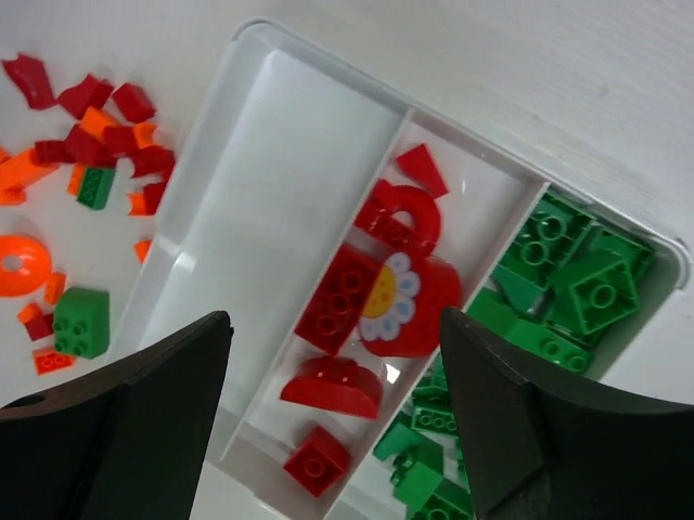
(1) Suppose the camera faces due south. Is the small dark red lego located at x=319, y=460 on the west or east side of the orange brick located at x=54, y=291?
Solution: west
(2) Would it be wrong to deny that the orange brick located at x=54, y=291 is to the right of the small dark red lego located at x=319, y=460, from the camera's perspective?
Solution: no
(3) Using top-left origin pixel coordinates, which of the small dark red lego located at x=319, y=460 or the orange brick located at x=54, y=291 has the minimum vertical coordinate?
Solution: the orange brick
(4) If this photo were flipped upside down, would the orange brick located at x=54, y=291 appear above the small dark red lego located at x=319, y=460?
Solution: no
